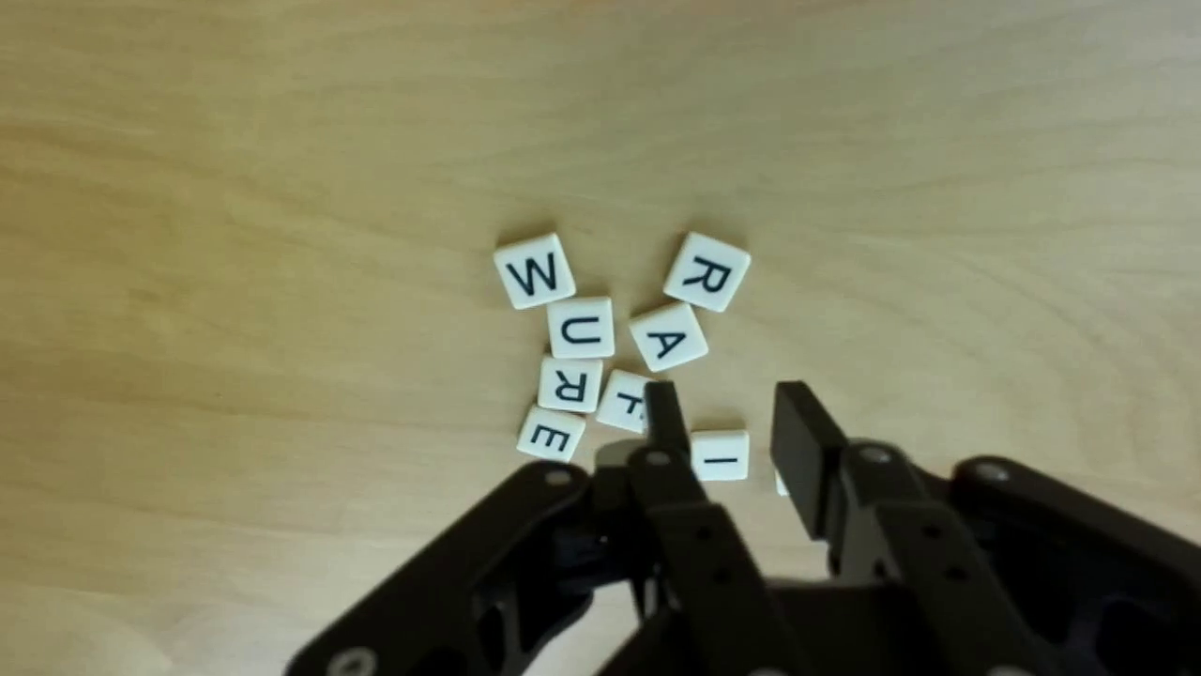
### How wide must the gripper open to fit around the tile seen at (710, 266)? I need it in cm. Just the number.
1.9

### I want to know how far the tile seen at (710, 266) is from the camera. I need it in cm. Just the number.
18.9

